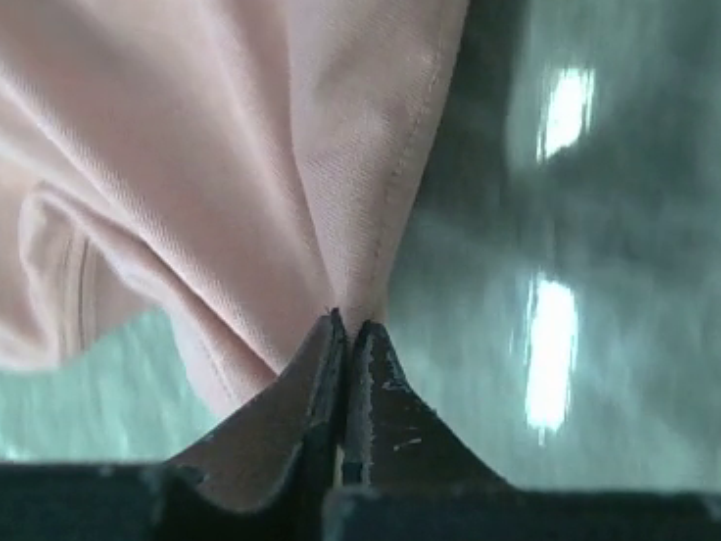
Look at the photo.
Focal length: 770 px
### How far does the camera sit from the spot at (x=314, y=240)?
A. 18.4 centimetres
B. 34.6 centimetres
A.

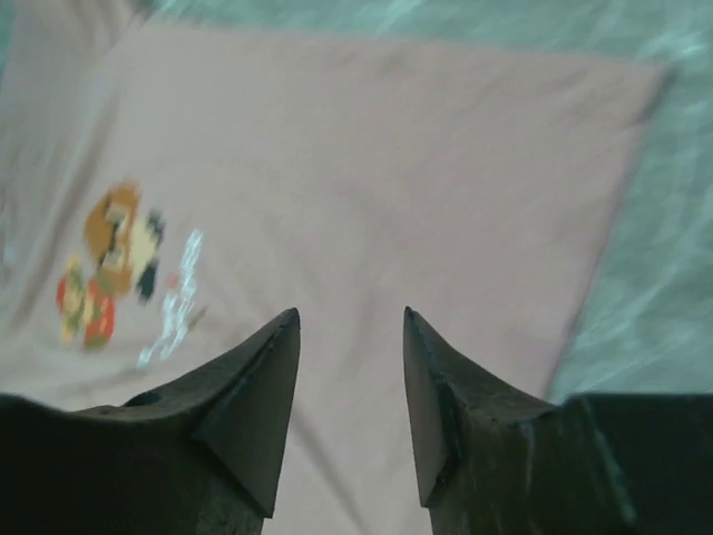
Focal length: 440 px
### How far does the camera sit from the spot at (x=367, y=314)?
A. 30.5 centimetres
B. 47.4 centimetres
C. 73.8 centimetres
A.

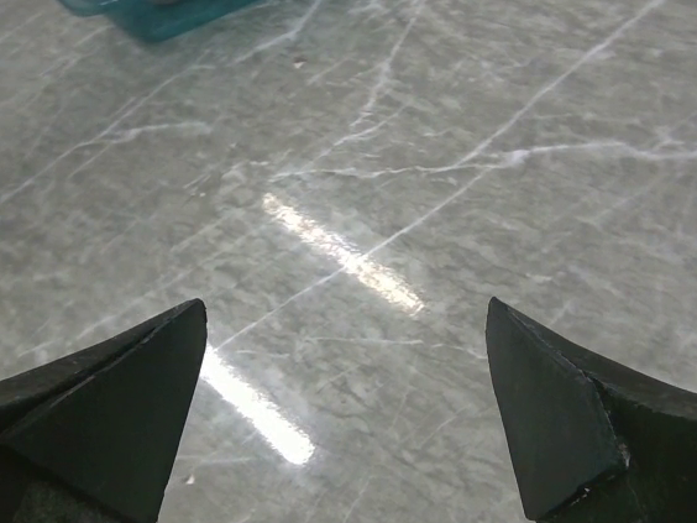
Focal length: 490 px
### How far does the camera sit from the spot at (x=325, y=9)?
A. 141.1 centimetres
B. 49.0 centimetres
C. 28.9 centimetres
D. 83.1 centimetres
B.

